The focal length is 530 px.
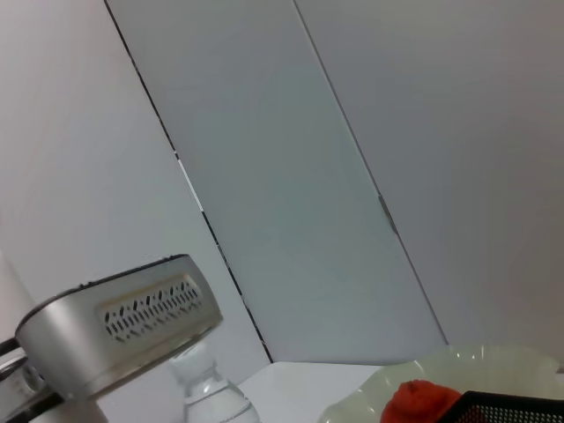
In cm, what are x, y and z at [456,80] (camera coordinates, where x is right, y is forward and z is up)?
(15.2, 48.6, 12.0)

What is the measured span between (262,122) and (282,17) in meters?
0.149

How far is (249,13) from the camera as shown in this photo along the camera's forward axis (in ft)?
2.162

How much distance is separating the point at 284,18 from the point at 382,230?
0.271 meters

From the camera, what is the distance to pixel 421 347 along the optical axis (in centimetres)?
65.1

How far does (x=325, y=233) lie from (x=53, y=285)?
0.421 m

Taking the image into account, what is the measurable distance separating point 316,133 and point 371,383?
0.295 meters

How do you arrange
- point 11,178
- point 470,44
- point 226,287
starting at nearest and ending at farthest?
point 470,44, point 11,178, point 226,287

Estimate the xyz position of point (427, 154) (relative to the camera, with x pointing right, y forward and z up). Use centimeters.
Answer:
(14.1, 53.9, 5.8)

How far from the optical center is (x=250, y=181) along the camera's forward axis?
2.609 feet

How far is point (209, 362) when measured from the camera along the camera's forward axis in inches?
16.44

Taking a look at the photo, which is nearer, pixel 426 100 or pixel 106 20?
pixel 426 100

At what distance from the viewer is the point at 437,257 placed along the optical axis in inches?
22.85

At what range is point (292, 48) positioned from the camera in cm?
62.7

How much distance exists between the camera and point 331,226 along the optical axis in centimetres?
69.3

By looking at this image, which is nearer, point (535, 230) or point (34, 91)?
point (535, 230)

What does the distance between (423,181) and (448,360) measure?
17.9cm

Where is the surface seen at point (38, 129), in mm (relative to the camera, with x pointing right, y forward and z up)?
(-384, 829, 127)

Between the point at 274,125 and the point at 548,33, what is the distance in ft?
1.192

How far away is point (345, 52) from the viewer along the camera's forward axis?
569 millimetres

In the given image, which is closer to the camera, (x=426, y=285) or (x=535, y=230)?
(x=535, y=230)

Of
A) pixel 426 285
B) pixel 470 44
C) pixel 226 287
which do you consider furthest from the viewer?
pixel 226 287

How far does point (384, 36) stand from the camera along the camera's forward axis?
0.526m
